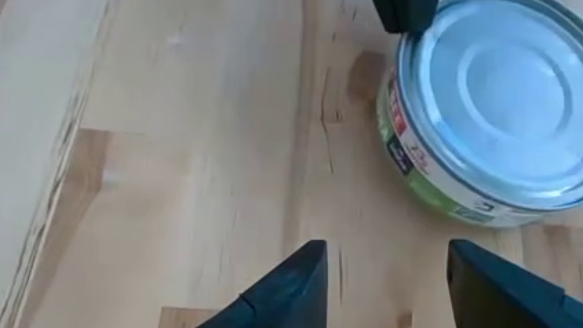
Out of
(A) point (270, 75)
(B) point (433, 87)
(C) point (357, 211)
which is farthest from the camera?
(A) point (270, 75)

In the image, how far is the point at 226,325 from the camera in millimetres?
66

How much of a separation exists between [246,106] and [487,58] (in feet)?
0.314

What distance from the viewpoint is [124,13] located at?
8.13 inches

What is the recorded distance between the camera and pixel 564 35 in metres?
0.156

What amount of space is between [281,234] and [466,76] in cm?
8.7

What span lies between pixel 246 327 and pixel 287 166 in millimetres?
117

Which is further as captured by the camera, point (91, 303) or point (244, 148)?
point (244, 148)

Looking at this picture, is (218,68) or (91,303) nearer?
(91,303)

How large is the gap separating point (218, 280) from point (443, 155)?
0.090 m

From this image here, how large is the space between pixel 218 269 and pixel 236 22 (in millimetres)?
108

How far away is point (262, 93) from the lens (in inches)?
7.54

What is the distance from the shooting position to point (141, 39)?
0.201 m

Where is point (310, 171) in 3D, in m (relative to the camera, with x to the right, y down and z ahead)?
(0.008, 0.003, 0.178)

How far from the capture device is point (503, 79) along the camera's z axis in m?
0.149

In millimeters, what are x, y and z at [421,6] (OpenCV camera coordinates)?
(41, -50, 138)

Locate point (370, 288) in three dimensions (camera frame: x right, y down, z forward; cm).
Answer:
(2.9, 4.6, 16.1)

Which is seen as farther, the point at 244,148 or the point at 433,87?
the point at 244,148

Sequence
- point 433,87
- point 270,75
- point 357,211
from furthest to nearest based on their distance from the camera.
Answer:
point 270,75
point 357,211
point 433,87

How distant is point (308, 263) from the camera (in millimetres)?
90

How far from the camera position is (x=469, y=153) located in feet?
0.456

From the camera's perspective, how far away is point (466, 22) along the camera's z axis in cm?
15.4
